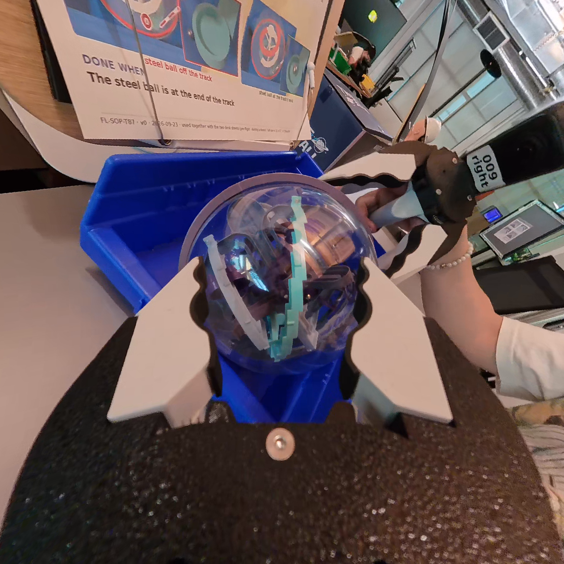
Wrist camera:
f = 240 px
The blue bin at (122, 213) closer than the maze ball at (280, 274)?
Answer:
No
Taking depth into account, what's the distance between the spot at (35, 400) and the dark blue box at (335, 122), in metres?
Answer:
From the spot at (35, 400) to the dark blue box at (335, 122) it is 0.497 metres.
how far away is the dark blue box at (335, 122) from the camera in this shot
I need it in metres.
Answer:
The range from the camera to the dark blue box at (335, 122) is 0.406 metres.
Need depth of the instruction sheet at (183, 91) from the camera. I need it in metres.
Answer:
The instruction sheet at (183, 91) is at a depth of 0.166 metres.
From the camera, how far is the spot at (35, 400), in metres?
Answer:
The depth at the spot at (35, 400) is 0.143 metres.
